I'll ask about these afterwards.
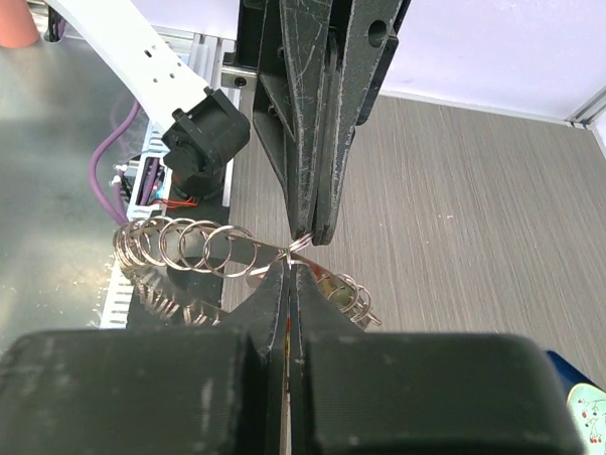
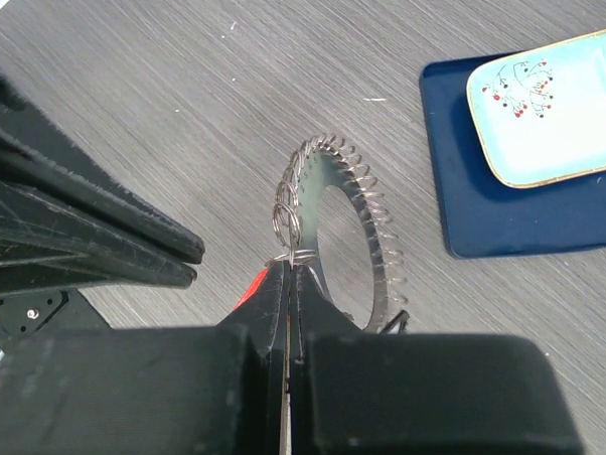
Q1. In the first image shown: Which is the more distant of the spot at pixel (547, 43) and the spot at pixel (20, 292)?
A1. It's the spot at pixel (547, 43).

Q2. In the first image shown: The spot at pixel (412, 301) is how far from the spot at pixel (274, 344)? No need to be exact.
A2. roughly 476 millimetres

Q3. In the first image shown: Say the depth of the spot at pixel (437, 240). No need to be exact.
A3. 574 millimetres.

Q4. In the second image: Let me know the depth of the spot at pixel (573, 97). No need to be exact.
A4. It's 396 millimetres away.

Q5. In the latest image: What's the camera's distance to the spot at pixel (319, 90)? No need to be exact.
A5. About 428 millimetres from the camera.

